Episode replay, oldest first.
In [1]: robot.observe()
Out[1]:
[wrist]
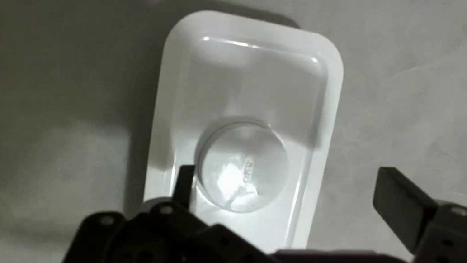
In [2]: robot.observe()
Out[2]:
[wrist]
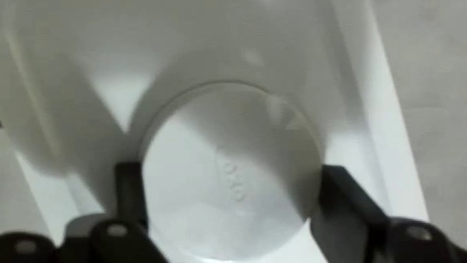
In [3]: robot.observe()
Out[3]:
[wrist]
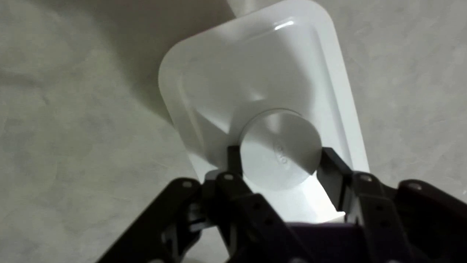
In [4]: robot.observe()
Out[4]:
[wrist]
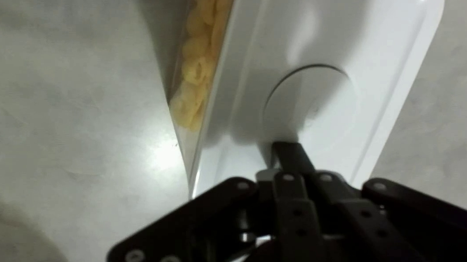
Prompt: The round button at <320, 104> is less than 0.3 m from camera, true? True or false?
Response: True

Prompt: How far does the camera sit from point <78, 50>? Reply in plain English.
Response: Estimated at 0.272 m.

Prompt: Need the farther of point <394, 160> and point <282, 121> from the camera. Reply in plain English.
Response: The more distant is point <394, 160>.

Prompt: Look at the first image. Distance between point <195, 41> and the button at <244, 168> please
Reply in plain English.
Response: Approximately 0.072 m.

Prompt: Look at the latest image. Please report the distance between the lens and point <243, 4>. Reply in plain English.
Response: It's 0.139 m away.

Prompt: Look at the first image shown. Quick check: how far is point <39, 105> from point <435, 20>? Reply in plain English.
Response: Roughly 0.269 m.

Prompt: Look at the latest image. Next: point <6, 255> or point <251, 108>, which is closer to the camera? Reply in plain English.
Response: That would be point <251, 108>.

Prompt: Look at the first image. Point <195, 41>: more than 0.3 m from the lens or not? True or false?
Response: False

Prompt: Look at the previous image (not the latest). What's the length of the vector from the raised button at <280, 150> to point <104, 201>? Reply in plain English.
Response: About 0.279 m apart.

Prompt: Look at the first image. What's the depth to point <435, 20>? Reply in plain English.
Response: Roughly 0.244 m.

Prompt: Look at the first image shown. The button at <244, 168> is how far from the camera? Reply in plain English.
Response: About 0.184 m.

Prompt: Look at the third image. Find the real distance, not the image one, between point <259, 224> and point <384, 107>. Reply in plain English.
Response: That's roughly 0.373 m.

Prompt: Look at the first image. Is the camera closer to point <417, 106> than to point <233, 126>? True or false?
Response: False

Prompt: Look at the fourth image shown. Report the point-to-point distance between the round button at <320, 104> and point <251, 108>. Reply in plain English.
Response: Estimated: 0.037 m.

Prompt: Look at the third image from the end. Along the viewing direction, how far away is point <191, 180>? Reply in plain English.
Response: Looks like 0.160 m.

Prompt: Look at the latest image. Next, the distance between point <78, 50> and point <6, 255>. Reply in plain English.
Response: About 0.228 m.

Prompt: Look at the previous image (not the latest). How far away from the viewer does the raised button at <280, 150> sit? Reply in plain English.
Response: Somewhere near 0.157 m.

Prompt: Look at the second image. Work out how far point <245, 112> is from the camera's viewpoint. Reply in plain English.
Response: Its depth is about 0.160 m.

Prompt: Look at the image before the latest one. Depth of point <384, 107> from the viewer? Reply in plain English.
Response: It's roughly 0.389 m from the lens.

